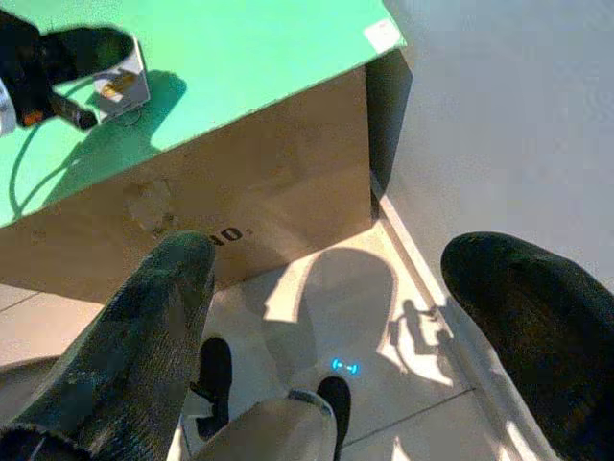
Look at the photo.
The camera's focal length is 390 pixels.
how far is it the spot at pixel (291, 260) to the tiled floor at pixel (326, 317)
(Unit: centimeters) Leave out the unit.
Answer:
12.8
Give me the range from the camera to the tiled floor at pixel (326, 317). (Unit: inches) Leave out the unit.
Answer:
28.5
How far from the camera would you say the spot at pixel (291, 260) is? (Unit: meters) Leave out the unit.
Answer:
0.763
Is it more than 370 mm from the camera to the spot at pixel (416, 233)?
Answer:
yes
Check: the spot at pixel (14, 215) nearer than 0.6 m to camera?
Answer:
yes
